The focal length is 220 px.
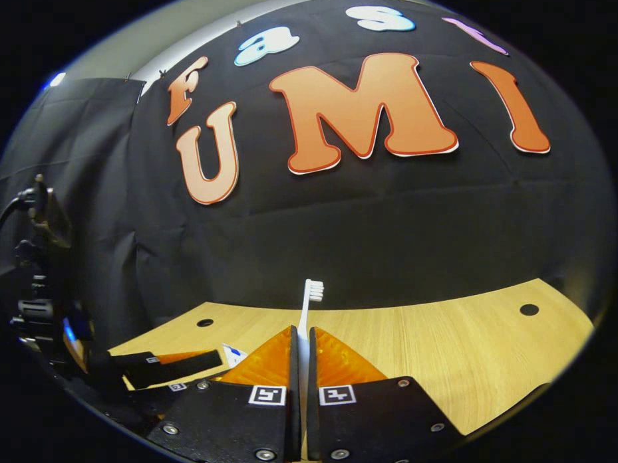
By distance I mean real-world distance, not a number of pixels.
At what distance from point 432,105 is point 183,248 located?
2.827 ft

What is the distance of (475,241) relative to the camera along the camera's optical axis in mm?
336

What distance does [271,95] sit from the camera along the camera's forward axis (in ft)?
1.347

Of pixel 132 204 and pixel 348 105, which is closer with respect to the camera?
pixel 348 105

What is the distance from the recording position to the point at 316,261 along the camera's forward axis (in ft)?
1.602

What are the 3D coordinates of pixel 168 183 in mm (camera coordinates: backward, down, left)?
(-628, -202, 502)

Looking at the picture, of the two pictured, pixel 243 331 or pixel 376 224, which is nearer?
pixel 376 224

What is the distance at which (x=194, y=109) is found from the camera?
51.9cm

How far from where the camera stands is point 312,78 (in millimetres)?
359

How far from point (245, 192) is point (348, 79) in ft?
1.307

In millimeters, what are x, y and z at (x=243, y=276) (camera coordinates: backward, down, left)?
(-588, 149, 189)

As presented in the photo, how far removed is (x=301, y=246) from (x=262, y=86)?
1.569 ft

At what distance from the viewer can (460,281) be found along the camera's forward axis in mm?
369

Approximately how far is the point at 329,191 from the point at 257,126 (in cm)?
25.8

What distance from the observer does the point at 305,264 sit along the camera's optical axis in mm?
503

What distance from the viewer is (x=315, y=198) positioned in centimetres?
44.7

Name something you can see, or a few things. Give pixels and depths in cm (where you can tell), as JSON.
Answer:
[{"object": "black cloth wall", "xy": [378, 238], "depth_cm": 41.8}, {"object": "white toothbrush", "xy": [305, 320]}]

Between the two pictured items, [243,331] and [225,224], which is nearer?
[243,331]
